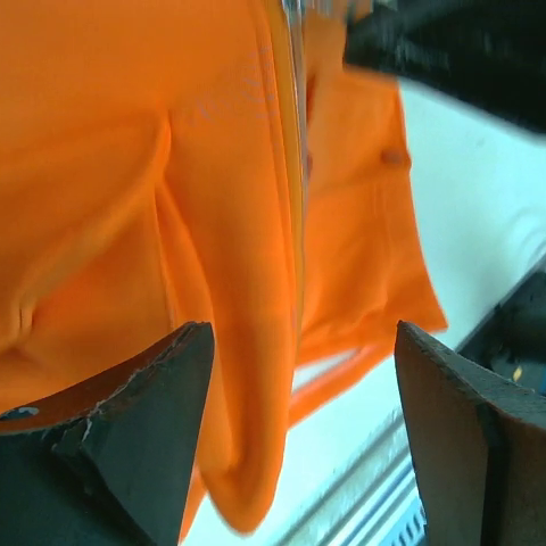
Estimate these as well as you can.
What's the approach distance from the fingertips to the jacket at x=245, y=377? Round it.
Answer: Around 0.01 metres
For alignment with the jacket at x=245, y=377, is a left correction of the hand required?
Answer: Yes
